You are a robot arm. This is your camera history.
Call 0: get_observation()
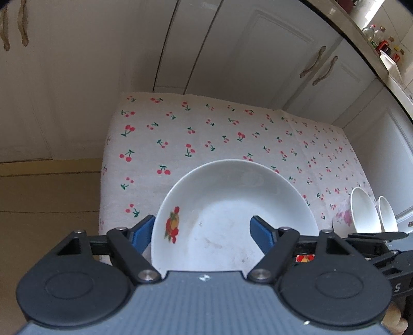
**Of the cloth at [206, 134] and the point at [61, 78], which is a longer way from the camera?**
The point at [61, 78]

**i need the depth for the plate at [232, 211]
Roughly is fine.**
Roughly 20 centimeters

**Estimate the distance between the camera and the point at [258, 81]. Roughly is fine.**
Roughly 51 centimeters

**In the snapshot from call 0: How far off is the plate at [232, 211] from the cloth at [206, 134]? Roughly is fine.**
Roughly 10 centimeters

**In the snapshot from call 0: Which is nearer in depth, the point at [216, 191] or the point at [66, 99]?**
The point at [216, 191]

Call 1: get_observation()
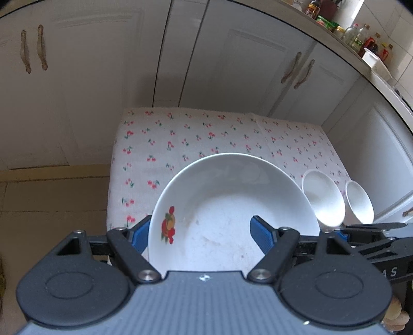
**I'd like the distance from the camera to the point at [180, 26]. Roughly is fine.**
Roughly 37 centimeters

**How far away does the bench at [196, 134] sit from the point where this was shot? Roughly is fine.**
Roughly 35 centimeters

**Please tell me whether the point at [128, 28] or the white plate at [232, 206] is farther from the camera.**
The point at [128, 28]

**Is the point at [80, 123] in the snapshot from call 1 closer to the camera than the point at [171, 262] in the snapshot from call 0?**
No

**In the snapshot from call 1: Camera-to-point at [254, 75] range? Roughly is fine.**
Roughly 56 centimeters

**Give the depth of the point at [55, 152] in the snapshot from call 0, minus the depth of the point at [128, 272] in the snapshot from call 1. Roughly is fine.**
48 centimeters

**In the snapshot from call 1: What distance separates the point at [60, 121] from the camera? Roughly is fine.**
Roughly 50 centimeters

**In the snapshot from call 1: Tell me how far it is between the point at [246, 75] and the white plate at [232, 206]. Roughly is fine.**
Roughly 52 centimeters

